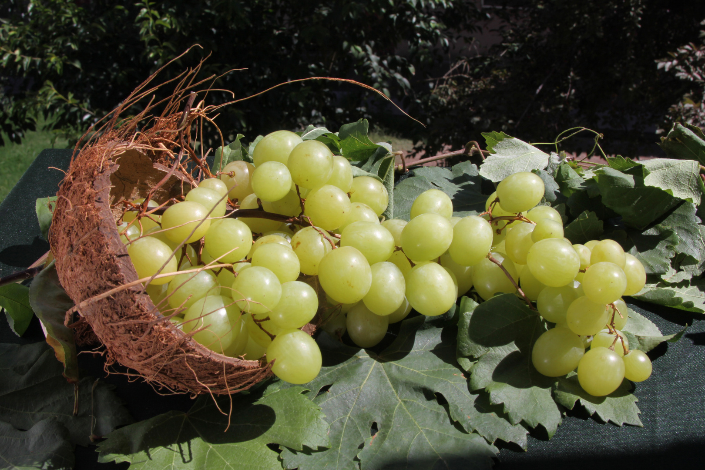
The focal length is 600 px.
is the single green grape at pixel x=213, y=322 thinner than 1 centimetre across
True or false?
False
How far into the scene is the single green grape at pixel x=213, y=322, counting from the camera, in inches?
9.2 inches
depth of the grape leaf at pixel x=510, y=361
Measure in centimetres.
28.3 centimetres
